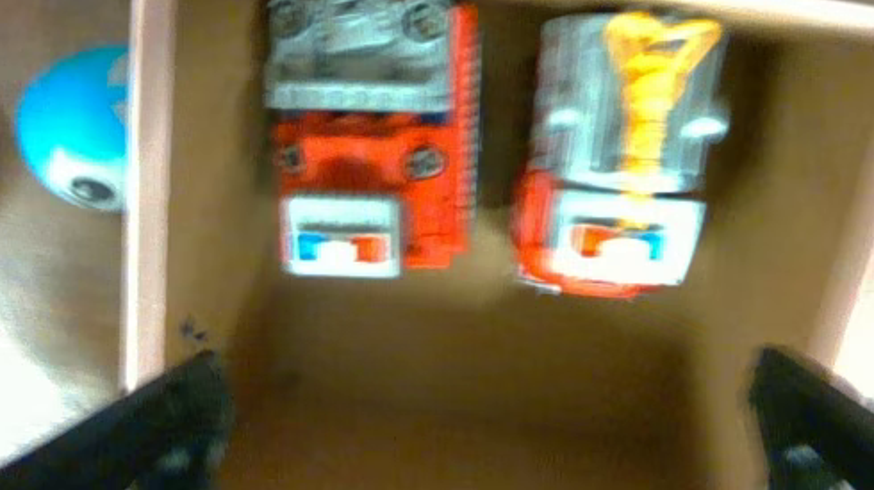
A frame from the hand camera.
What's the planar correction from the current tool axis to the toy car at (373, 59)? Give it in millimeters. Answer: left: 30 mm, up: 29 mm
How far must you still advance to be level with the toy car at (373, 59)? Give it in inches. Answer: 3.9 in
